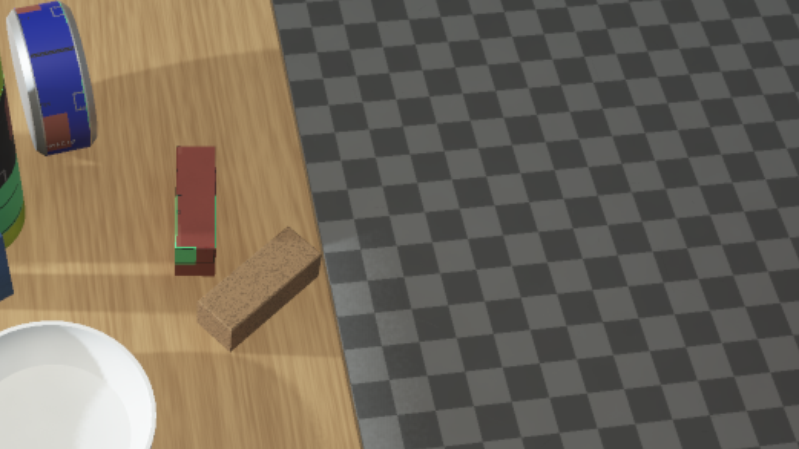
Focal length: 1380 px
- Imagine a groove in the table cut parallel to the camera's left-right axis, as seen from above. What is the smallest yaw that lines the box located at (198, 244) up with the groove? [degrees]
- 86°.
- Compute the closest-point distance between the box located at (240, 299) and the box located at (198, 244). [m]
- 0.014 metres.
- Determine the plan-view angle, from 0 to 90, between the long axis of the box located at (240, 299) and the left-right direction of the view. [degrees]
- 49°.
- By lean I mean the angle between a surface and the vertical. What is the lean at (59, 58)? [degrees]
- 64°.
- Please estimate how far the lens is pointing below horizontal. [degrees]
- 55°.
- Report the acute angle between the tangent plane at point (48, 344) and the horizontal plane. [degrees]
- 62°.
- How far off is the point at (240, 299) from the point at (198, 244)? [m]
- 0.039 metres.
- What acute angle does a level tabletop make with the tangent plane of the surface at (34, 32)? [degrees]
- 1°.
